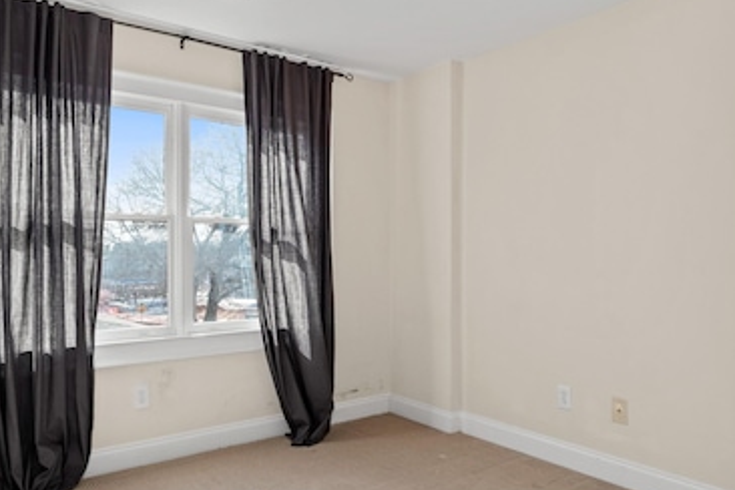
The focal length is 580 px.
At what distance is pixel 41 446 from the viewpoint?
2.72 m

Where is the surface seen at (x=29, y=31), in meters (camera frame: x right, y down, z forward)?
(-1.64, -1.04, 2.76)

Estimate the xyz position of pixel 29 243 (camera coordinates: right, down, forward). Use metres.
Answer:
(-1.63, 0.00, 2.72)

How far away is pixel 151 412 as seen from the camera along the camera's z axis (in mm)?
3258

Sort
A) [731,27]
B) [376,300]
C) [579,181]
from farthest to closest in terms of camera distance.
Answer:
1. [376,300]
2. [579,181]
3. [731,27]

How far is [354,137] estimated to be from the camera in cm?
421

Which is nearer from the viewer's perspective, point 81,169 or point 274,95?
point 81,169

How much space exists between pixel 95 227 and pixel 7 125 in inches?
24.4

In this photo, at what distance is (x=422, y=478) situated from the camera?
3.09m

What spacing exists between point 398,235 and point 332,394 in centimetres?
126

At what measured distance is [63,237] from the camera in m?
2.84

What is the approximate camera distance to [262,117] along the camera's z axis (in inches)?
141

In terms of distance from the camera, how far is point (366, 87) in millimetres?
4277

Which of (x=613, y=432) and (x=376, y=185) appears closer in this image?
(x=613, y=432)

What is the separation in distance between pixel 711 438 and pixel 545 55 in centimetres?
221

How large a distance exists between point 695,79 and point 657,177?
1.57 ft

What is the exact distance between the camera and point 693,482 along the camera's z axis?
2.79m

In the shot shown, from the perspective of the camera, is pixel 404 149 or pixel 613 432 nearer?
pixel 613 432

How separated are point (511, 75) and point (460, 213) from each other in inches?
36.9

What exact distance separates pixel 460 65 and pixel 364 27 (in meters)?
0.92

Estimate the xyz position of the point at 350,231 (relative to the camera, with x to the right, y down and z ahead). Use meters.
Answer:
(-0.13, -0.09, 4.18)

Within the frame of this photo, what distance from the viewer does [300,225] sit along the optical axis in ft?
12.3

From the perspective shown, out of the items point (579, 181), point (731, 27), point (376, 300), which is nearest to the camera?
point (731, 27)
